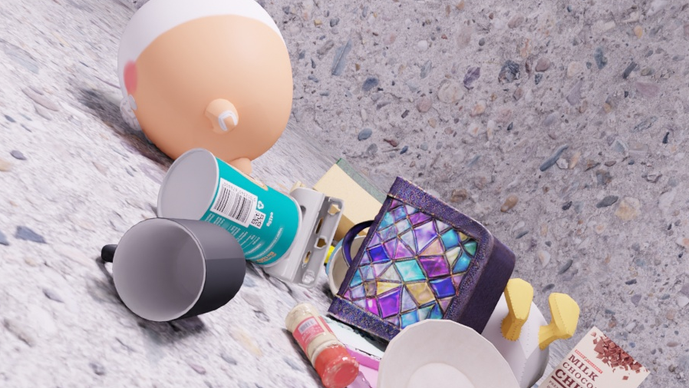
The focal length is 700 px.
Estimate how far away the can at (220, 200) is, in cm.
84.9
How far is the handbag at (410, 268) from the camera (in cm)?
93.6
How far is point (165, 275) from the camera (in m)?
0.574
